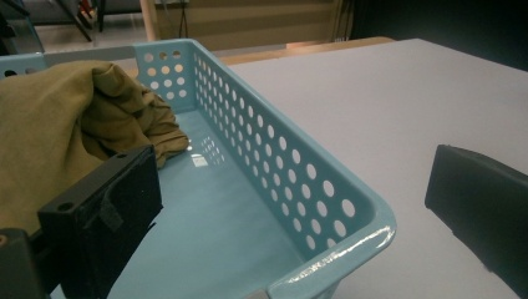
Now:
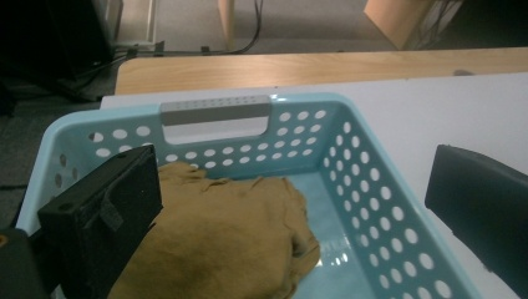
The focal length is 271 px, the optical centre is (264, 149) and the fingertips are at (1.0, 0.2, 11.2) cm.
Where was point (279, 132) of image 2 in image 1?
[150, 73]
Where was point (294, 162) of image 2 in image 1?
[176, 104]
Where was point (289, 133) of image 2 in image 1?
[159, 74]
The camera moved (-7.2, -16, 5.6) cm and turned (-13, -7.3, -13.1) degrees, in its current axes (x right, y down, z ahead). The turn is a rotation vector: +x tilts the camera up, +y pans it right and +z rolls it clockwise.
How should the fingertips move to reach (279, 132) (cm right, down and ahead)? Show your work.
In image 1: (150, 73)
Lens distortion: small
With the camera's turn undone = (150, 73) rotated by (13, 7.3, 13.1) degrees = (207, -16)
Shift in y = -16 - 132 = -148 px
Pixels from centre = -16 - 149 = -165 px
Depth = (focal length * move down - pixels from centre * move ahead) / shift = (271 * (-16) - (-165) * 5.6) / (-148) = (-4336 - (-924)) / (-148) = -3412 / (-148) = 23.1 cm
Right of the camera = (x - centre x) * depth / focal length = (279 - 264) * 23.1 / 271 = 1.3 cm
Down from the camera = (y - centre y) * depth / focal length = (132 - 149) * 23.1 / 271 = -1.4 cm
From the fingertips = (right, down, depth) - fingertips = (1.3, -1.4, 23.1) - (1.0, 0.2, 11.2) = (0.3, -1.6, 11.9) cm
Would closing now pinch that exact spot? no
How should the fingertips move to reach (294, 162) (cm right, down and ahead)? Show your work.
In image 1: (176, 104)
Lens distortion: small
With the camera's turn undone = (176, 104) rotated by (13, 7.3, 13.1) degrees = (228, 24)
Shift in y = 24 - 162 = -138 px
Pixels from centre = 24 - 149 = -125 px
Depth = (focal length * move down - pixels from centre * move ahead) / shift = (271 * (-16) - (-125) * 5.6) / (-138) = (-4336 - (-700)) / (-138) = -3636 / (-138) = 26.3 cm
Right of the camera = (x - centre x) * depth / focal length = (294 - 264) * 26.3 / 271 = 2.9 cm
Down from the camera = (y - centre y) * depth / focal length = (162 - 149) * 26.3 / 271 = 1.3 cm
From the fingertips = (right, down, depth) - fingertips = (2.9, 1.3, 26.3) - (1.0, 0.2, 11.2) = (1.9, 1.1, 15.1) cm
Would closing now pinch that exact spot? no
